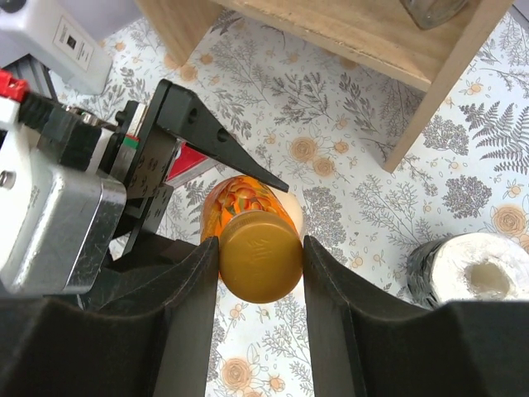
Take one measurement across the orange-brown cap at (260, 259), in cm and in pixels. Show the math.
Real size ≈ 4.1 cm
Edge pixels: (260, 211), (260, 303)
Apparent size = 303 − 211 = 92 px
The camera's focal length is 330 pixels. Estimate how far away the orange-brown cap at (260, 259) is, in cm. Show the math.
Distance = focal length × real size / apparent size = 330 × 4.1 / 92 = 14.7 cm
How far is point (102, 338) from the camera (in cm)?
4.4
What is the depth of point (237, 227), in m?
0.142
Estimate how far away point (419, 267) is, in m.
0.368
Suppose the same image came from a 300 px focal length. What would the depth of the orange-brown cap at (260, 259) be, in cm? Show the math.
Distance = focal length × real size / apparent size = 300 × 4.1 / 92 = 13.4 cm
